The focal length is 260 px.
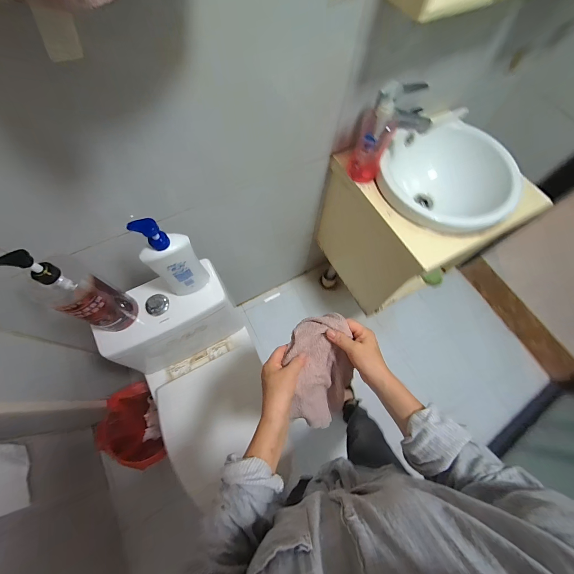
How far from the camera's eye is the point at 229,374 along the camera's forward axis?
87.1 cm

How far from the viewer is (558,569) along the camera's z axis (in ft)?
0.567

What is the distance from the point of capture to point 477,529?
8.08 inches

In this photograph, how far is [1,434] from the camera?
79.2 cm

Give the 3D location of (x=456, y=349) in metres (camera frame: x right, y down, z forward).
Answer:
(0.894, 0.331, 1.387)

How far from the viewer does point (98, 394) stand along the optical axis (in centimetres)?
109.9

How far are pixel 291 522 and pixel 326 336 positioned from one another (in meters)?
0.249

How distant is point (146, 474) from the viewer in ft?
3.508

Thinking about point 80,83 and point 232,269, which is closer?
point 80,83

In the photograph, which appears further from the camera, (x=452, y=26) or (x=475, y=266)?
(x=475, y=266)

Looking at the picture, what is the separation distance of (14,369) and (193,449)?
62.6 cm

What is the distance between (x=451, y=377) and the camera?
1.394 m

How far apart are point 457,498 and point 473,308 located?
143.2 centimetres

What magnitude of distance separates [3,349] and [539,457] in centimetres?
192.9

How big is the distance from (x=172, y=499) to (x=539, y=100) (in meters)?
2.038

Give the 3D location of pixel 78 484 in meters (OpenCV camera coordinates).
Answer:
(-0.775, 0.734, 0.974)

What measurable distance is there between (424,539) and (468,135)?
38.21 inches

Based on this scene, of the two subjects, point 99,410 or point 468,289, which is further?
point 468,289

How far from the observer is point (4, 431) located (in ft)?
2.617

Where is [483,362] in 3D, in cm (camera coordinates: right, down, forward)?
(99.3, 38.1, 132.5)

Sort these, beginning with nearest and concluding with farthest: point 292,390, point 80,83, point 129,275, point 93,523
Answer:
1. point 292,390
2. point 80,83
3. point 129,275
4. point 93,523

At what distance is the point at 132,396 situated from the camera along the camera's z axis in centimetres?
105.5

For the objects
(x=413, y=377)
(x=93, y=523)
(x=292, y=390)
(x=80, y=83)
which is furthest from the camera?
(x=413, y=377)
